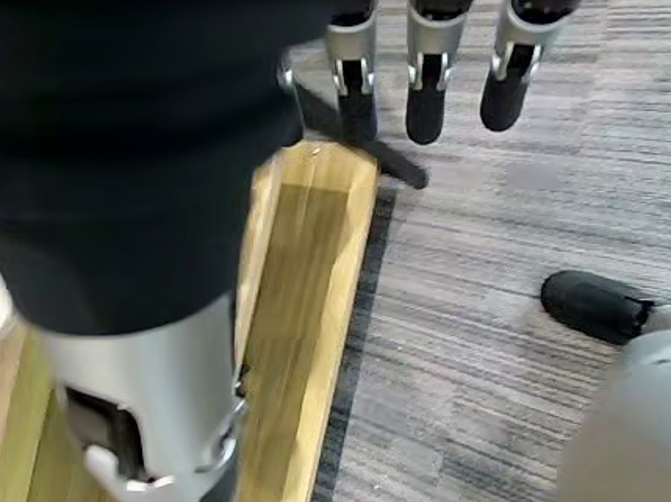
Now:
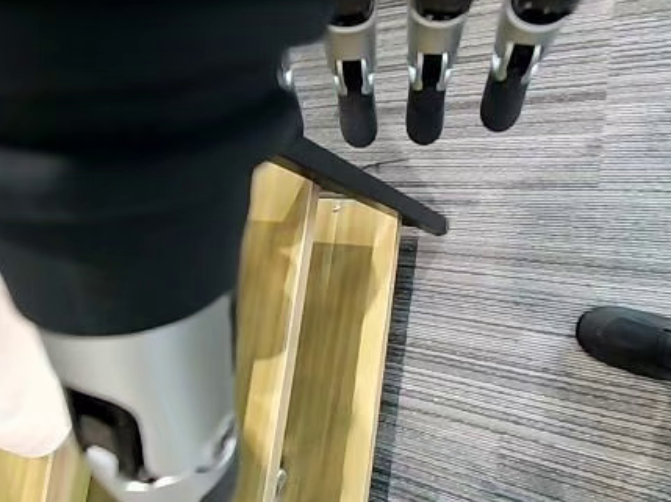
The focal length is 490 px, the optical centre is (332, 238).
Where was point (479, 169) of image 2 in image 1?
[464, 126]
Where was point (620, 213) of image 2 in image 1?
[597, 180]
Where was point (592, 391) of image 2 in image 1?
[549, 350]
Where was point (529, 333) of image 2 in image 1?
[496, 291]
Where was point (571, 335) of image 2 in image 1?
[536, 296]
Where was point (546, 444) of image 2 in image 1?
[499, 397]
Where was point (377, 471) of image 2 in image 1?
[337, 410]
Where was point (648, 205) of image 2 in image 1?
[625, 174]
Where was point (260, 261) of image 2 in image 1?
hidden
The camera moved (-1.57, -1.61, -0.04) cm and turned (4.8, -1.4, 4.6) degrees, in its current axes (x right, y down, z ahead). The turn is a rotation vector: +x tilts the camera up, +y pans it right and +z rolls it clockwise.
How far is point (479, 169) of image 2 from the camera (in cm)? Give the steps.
Match in image 1: (464, 126)
Lens distortion: small
Corrected for the turn = (464, 126) rotated by (-4.8, 1.4, -4.6) degrees = (467, 157)
Parallax in x = 467 - 479 = -12 px
Pixels from centre = 467 - 332 = 135 px
Depth = (focal length * move right - pixels from centre * move ahead) / parallax = (490 * (-1.57) - 135 * (-0.04)) / (-12) = (-769.3 - (-5.4)) / (-12) = -763.9 / (-12) = 63.7 cm
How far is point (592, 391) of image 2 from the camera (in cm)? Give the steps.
Match in image 1: (549, 350)
Lens distortion: small
Corrected for the turn = (549, 350) rotated by (-4.8, 1.4, -4.6) degrees = (579, 377)
Parallax in y = 377 - 391 = -14 px
Pixels from centre = 377 - 238 = 139 px
Depth = (focal length * move down - pixels from centre * move ahead) / parallax = (490 * (-1.61) - 139 * (-0.04)) / (-14) = (-788.9 - (-5.56)) / (-14) = -783.34 / (-14) = 56.0 cm
